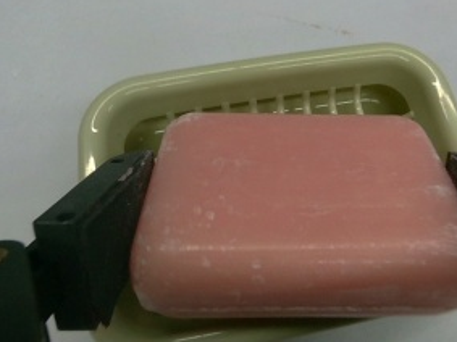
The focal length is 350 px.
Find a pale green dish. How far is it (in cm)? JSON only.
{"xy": [370, 79], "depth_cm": 12.7}
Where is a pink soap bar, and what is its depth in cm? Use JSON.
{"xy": [307, 223], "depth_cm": 7.0}
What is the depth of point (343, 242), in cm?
6.7
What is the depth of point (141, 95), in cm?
11.3
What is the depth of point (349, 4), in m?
0.171
